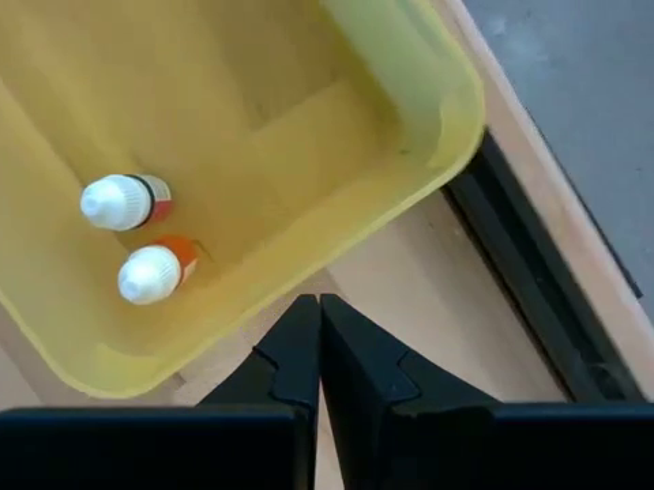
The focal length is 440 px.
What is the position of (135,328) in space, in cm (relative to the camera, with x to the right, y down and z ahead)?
(-7.2, 3.1, 16.0)

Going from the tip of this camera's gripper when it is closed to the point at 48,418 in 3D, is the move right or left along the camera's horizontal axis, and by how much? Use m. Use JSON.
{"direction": "left", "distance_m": 0.021}

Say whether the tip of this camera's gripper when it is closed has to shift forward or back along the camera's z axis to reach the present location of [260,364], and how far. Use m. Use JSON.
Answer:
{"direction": "back", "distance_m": 0.040}

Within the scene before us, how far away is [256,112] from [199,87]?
0.024 meters

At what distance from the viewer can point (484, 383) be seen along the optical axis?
0.191m

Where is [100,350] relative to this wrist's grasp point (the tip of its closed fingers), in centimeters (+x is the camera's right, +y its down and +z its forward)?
(-7.1, 1.5, 2.4)

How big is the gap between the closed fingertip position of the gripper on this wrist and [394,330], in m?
0.083

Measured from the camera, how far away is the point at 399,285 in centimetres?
18.4

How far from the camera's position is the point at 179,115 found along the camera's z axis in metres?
0.168

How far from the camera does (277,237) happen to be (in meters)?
0.175

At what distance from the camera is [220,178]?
17.2 centimetres

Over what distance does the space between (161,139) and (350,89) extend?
7.6cm

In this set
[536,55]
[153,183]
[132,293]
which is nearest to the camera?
[132,293]

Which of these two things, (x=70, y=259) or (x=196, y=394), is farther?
(x=196, y=394)

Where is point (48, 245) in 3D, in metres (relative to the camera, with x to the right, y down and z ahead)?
(-0.095, 0.000, 0.143)

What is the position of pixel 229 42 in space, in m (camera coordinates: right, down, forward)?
(-0.038, -0.078, 0.168)

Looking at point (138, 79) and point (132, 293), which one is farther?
point (138, 79)

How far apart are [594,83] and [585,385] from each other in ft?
1.897

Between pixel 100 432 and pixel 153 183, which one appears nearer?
pixel 100 432

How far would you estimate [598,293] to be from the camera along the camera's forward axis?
17.8cm

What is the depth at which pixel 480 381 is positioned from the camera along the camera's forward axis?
19.1 centimetres

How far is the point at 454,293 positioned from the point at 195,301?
104mm

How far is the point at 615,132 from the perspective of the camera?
0.634 metres

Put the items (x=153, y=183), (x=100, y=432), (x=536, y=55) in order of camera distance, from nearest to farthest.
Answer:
(x=100, y=432) → (x=153, y=183) → (x=536, y=55)

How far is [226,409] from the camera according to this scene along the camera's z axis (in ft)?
0.115

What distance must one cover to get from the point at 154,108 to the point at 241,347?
0.102 m

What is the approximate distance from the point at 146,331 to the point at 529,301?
146 mm
